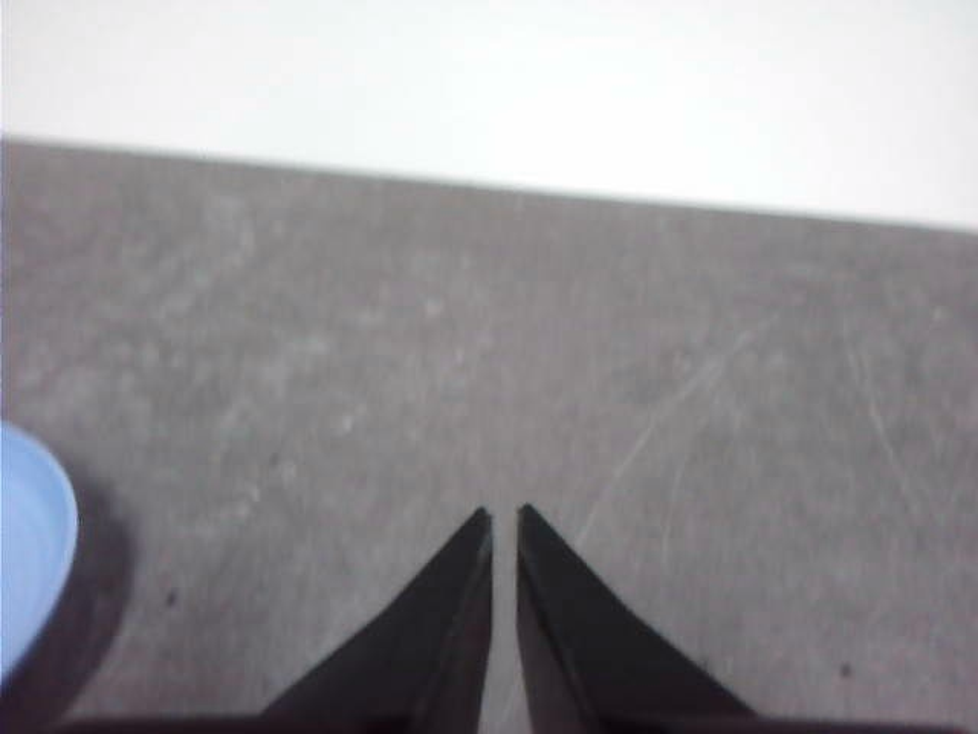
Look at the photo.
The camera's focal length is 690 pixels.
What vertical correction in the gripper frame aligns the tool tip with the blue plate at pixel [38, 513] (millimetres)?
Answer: down 77 mm
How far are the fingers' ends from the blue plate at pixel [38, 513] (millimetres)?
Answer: ~229 mm
